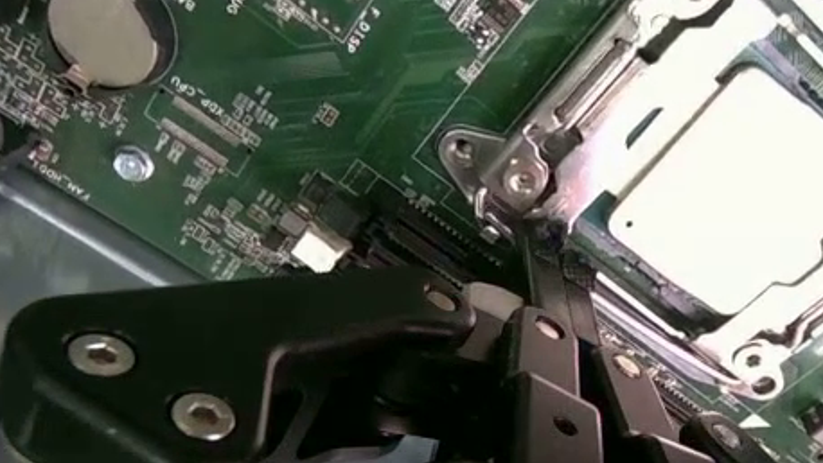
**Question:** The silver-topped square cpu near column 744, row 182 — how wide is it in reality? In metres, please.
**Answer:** 0.04 m

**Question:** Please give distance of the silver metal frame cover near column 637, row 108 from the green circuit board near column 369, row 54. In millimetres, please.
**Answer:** 52 mm

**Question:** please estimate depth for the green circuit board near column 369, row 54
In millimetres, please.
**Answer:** 136 mm

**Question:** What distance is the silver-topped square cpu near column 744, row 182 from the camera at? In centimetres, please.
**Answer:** 14 cm

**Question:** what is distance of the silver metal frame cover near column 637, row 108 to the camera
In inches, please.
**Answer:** 5 in

